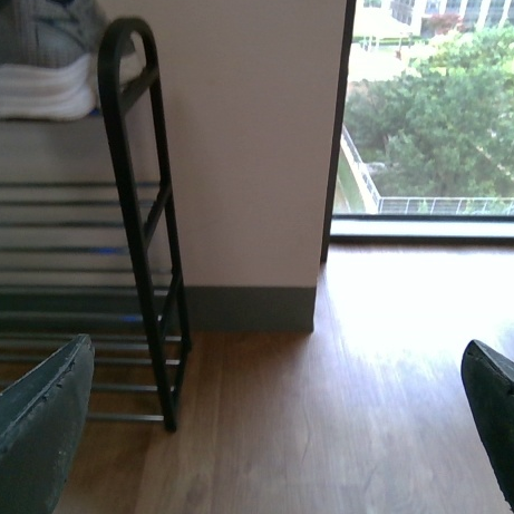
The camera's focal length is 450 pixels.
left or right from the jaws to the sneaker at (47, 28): Left.
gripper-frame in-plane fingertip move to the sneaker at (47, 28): Left by 6.8 inches, up by 1.9 inches.
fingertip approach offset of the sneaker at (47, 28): 13.4 inches.
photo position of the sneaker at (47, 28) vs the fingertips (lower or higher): Higher.
